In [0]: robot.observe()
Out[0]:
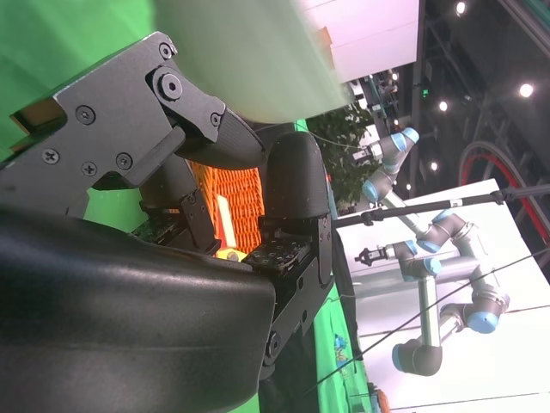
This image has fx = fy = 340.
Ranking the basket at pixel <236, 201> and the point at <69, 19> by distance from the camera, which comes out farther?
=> The basket at pixel <236, 201>.
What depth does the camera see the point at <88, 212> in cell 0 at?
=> About 28.7 centimeters.
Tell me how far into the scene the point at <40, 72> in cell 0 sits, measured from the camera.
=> About 27.6 centimeters.
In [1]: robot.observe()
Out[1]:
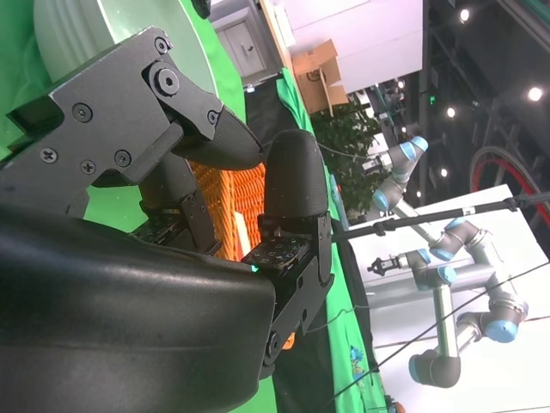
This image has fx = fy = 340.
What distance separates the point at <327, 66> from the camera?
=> About 260.8 centimeters.
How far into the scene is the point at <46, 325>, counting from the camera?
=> About 6.0 centimeters.
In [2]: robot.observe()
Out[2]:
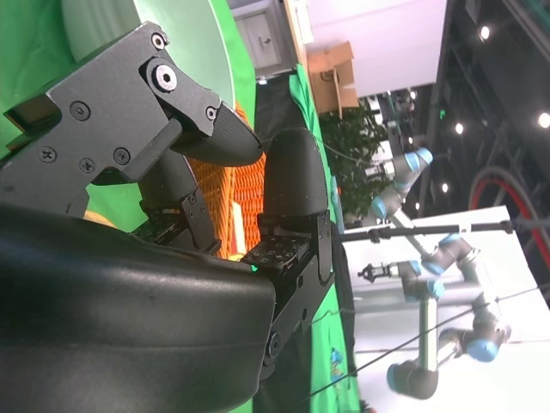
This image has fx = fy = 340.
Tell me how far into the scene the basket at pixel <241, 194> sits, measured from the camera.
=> About 54.8 centimeters.
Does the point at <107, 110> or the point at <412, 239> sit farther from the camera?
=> The point at <412, 239>.
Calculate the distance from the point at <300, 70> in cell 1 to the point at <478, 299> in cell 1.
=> About 194.9 centimeters.
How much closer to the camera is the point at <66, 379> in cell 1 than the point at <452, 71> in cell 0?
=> 554.4 centimeters.
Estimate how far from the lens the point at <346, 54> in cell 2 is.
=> About 253.8 centimeters.
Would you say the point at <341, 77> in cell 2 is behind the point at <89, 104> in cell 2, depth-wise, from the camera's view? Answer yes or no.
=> Yes.
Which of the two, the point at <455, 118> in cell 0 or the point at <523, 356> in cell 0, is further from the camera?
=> The point at <455, 118> in cell 0.
